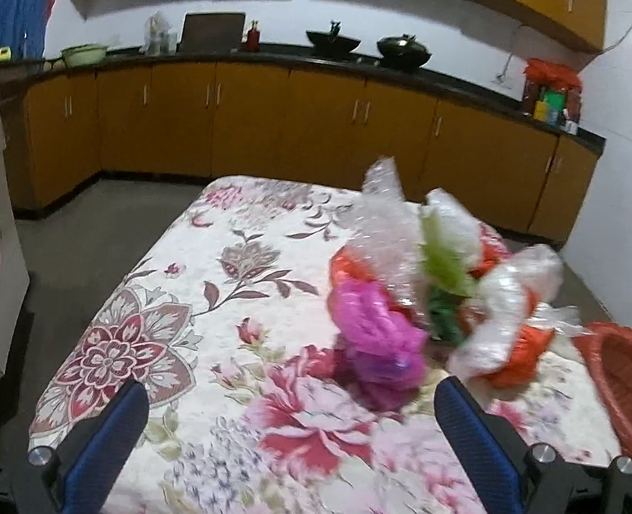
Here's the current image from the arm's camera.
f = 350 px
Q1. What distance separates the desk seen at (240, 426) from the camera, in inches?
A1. The depth is 8.6 inches.

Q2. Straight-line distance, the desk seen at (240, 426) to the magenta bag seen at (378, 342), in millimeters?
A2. 115 millimeters or so.

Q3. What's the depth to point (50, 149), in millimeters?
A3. I'd say 1292 millimeters.

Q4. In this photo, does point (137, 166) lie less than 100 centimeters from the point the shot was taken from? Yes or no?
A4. no

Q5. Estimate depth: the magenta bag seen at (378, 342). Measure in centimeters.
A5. 23.6 centimeters from the camera.

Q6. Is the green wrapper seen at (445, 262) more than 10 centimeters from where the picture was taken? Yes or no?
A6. yes

